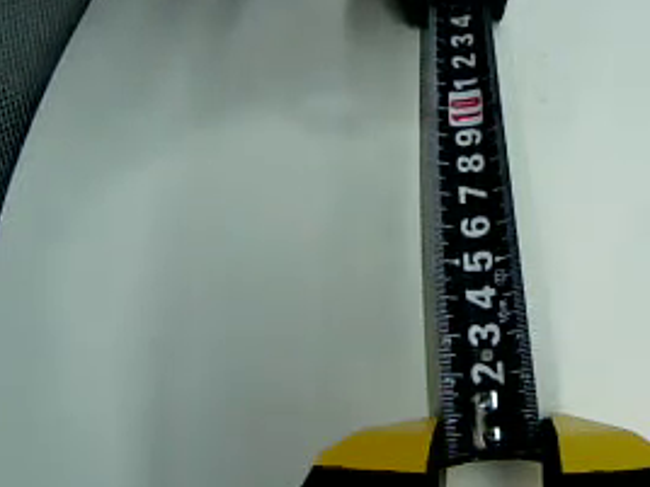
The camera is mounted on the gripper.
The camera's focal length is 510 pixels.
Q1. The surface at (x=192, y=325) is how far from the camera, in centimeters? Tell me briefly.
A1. The z-distance from the camera to the surface at (x=192, y=325) is 16.2 centimeters.

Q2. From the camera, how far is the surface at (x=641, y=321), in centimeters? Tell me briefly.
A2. The distance between the lens and the surface at (x=641, y=321) is 12.1 centimeters.

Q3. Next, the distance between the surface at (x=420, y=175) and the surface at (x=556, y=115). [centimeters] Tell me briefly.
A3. The distance separating the surface at (x=420, y=175) and the surface at (x=556, y=115) is roughly 4.9 centimeters.

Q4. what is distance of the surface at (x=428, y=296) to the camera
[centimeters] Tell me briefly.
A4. The surface at (x=428, y=296) has a depth from the camera of 13.9 centimeters.

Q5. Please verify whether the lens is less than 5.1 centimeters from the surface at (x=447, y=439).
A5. No.

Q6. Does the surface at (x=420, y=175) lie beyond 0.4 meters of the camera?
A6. No.

